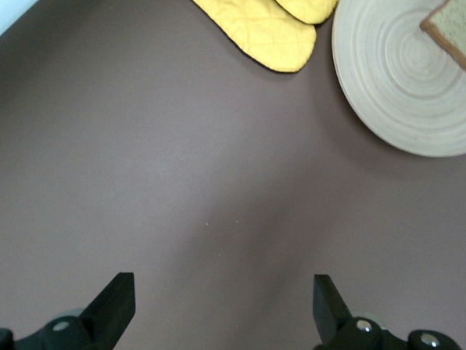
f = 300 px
Operator: How far across, left or right, is the plate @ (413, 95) from the jaws in cm?
Robot: right: 24.4 centimeters
Operator: How far forward until the jaws are level with the plate in cm?
Robot: 26.8 centimeters
